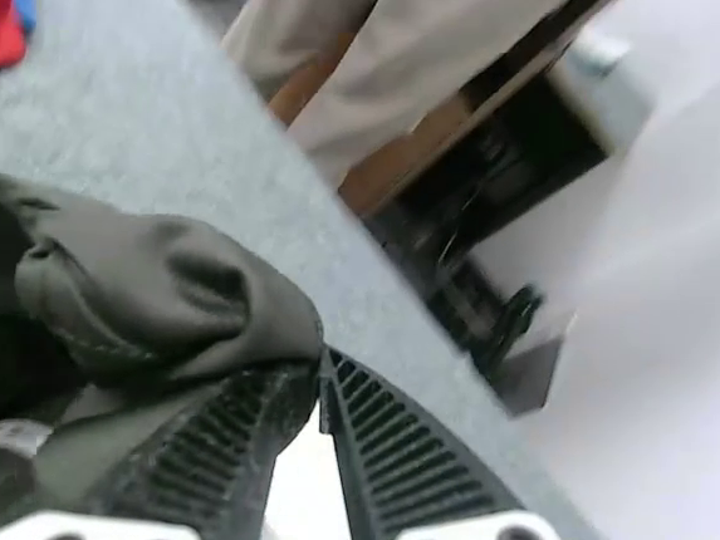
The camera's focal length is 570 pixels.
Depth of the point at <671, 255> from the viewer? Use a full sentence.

From the viewpoint of this photo, the point at <671, 255> is 127.2 cm away.

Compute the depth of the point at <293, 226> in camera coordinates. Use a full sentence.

Looking through the camera, the point at <293, 226> is about 56.4 cm away.

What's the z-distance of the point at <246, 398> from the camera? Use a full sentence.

The distance from the camera to the point at <246, 398> is 11.1 cm.

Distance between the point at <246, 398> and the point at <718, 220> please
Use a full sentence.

From the point at <246, 398> to the point at <718, 220> it is 137.8 cm.

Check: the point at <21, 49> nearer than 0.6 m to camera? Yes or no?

Yes.

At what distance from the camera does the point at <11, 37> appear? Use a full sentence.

In this image, the depth of the point at <11, 37> is roughly 44.2 cm.

